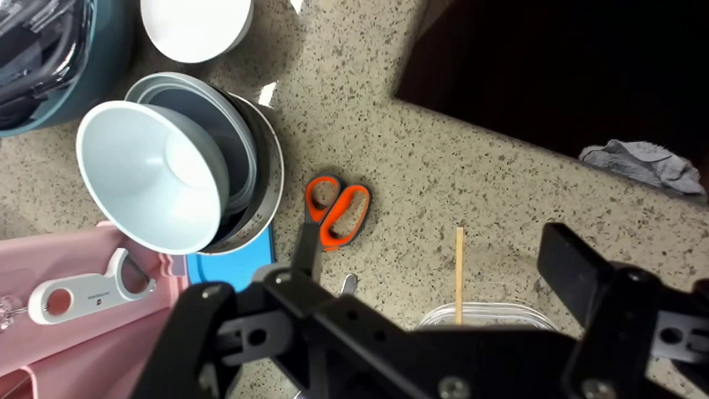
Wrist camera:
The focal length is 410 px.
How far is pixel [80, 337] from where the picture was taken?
About 37.2 cm
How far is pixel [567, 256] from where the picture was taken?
About 14.1 cm
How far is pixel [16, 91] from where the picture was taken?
About 37.8 cm
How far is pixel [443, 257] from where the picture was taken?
About 41.1 cm
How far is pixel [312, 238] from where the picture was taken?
About 14.3 cm
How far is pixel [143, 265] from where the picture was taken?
About 44.0 cm
